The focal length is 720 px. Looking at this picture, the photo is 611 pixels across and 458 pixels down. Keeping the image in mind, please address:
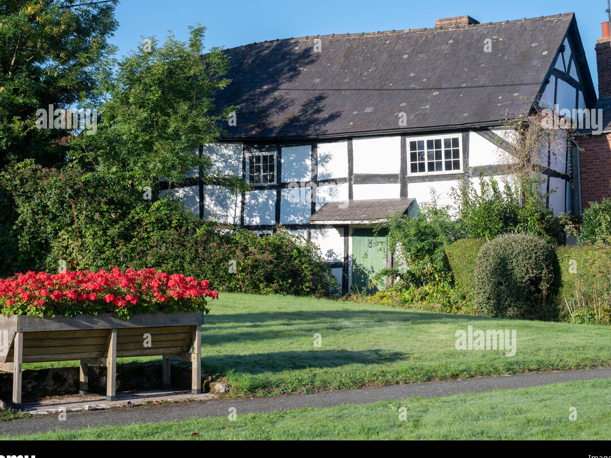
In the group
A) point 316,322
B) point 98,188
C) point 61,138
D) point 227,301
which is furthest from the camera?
point 61,138

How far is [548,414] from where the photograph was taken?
23.2 feet

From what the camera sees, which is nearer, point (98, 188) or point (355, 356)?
point (355, 356)

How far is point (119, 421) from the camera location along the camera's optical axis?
23.9 ft

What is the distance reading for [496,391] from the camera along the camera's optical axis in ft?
28.5

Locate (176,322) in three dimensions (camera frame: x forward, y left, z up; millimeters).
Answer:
(8935, 1585, -1148)

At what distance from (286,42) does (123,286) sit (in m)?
20.4

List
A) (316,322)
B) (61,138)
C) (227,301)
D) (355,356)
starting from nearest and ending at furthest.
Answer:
(355,356), (316,322), (227,301), (61,138)

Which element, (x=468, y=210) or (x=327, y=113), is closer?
(x=468, y=210)

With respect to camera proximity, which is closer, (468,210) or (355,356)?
(355,356)

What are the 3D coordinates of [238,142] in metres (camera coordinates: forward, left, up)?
(23.68, 2.19, 2.84)

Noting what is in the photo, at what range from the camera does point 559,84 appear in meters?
22.7

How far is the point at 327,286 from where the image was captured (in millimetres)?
20702

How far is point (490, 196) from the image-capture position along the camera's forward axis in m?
19.7

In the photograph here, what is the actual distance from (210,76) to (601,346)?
16696 mm

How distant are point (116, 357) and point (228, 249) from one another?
10.8 meters

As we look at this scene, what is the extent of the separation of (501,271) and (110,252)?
9978 millimetres

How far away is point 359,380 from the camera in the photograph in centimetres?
945

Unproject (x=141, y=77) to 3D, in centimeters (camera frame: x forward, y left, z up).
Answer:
(2124, 481, 444)

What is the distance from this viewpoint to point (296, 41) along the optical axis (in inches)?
1072

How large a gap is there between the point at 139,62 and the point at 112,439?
16790 mm

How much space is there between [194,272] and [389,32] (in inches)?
474

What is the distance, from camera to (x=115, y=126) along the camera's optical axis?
829 inches
